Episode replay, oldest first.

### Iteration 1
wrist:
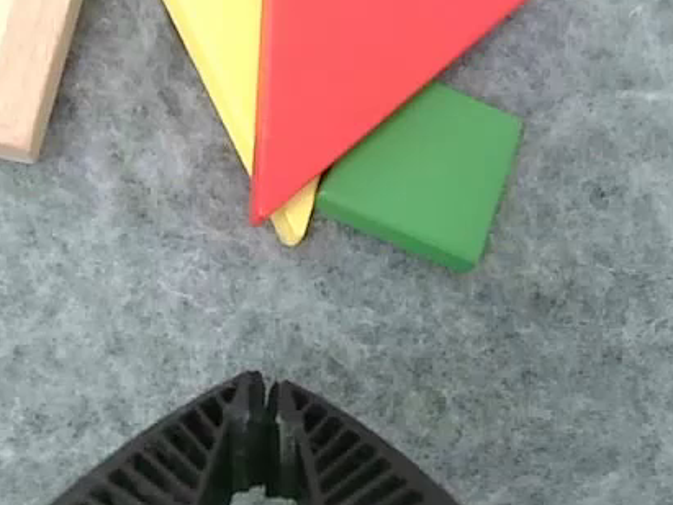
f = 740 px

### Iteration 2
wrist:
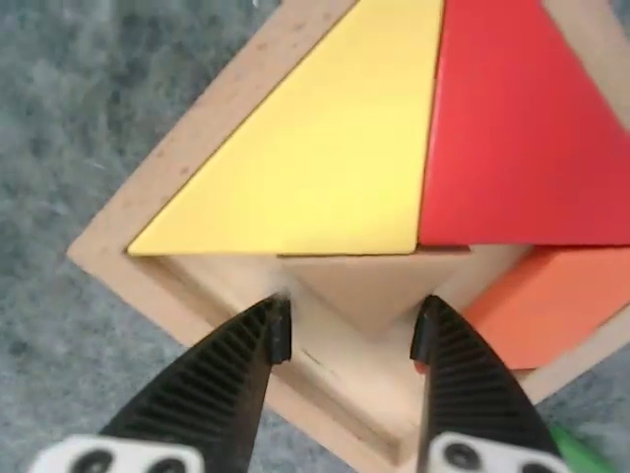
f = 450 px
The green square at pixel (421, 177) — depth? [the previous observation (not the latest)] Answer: 15.6 cm.
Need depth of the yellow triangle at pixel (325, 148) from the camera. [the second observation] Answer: 10.4 cm.
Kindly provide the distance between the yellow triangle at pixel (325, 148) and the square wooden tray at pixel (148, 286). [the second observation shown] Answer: 5.8 cm.
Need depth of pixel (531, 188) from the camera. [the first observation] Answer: 17.2 cm.
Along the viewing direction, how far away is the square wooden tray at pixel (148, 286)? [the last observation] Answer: 11.7 cm.
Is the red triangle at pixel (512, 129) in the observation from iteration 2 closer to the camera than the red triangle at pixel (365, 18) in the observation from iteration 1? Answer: Yes.
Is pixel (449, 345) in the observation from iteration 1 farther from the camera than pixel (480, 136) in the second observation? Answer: Yes.
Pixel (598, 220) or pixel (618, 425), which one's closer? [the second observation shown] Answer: Pixel (598, 220).
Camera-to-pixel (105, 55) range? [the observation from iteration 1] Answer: 15.4 cm.
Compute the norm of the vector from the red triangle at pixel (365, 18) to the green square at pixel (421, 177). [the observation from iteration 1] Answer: 3.4 cm.
